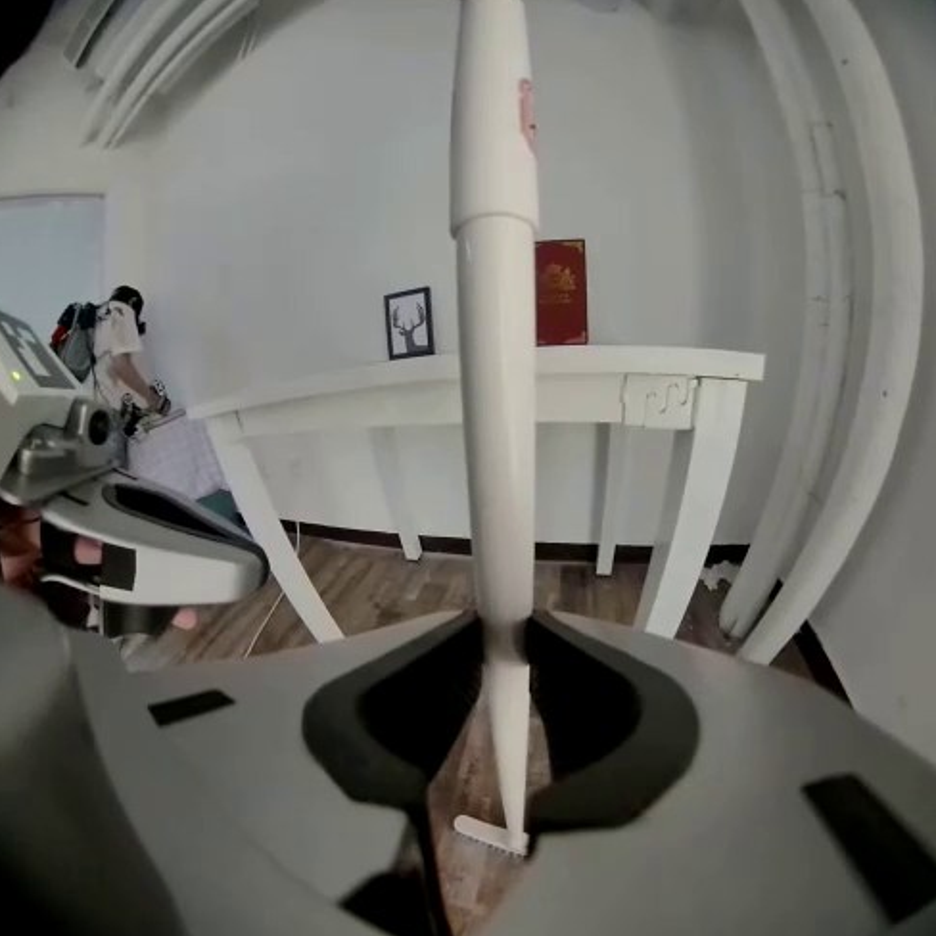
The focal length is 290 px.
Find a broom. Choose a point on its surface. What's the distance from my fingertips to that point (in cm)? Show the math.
Where the fingertips would meet: pixel (491, 610), depth ≈ 10.7 cm
Broom: pixel (490, 374), depth ≈ 7.9 cm
Ahead = object depth - fingertip depth = 7.9 - 10.7 = -2.8 cm
Right of the fingertips ≈ 0.1 cm
Down from the fingertips ≈ -8.1 cm
Distance = √(ahead² + right² + down²) = √((-2.8)² + 0.1² + (-8.1)²) = 8.6 cm
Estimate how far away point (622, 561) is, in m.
1.000
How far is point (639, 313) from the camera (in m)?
0.677
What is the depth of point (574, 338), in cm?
69.8
